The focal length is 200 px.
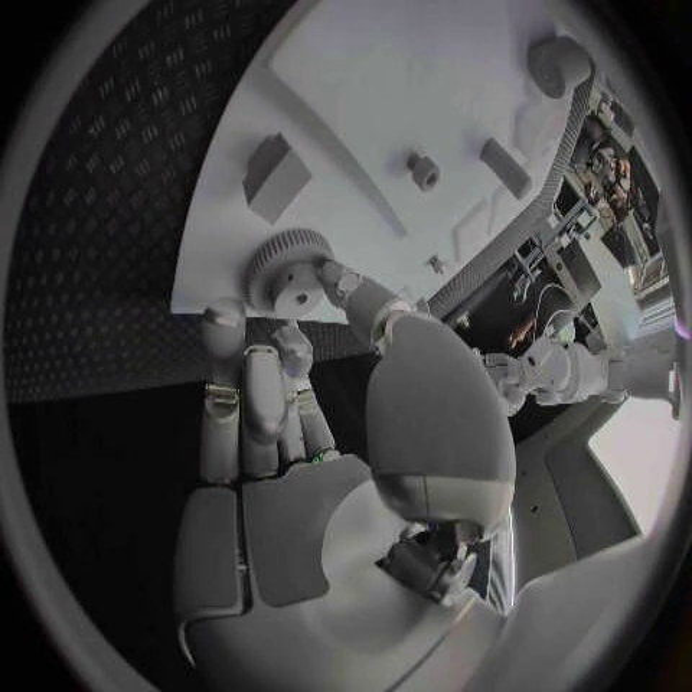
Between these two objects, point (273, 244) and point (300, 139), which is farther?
point (273, 244)

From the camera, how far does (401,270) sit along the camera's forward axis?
0.205 metres

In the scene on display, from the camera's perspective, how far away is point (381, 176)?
0.082 meters

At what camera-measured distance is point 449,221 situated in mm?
165

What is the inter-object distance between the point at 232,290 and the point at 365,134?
0.103 metres

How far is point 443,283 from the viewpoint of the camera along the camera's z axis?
1.067 ft

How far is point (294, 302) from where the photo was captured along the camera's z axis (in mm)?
124

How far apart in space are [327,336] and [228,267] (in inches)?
6.66

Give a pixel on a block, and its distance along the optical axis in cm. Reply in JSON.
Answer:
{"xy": [276, 173], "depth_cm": 4.9}

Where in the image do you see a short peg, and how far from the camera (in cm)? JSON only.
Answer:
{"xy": [421, 169], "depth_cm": 7.4}

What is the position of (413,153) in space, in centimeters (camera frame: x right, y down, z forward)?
(3.7, -7.8, 7.6)

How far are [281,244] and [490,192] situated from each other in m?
0.219

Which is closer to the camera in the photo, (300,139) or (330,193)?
(300,139)

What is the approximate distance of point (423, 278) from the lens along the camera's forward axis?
0.845ft

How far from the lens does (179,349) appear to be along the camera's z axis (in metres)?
0.124

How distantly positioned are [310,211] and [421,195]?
2.84 inches

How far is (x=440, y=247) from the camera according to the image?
0.204 m

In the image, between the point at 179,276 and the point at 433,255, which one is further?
the point at 433,255

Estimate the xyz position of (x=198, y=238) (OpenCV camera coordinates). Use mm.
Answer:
(-69, -41, 73)

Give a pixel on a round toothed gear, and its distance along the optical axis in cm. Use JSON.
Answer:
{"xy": [287, 273], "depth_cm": 10.8}
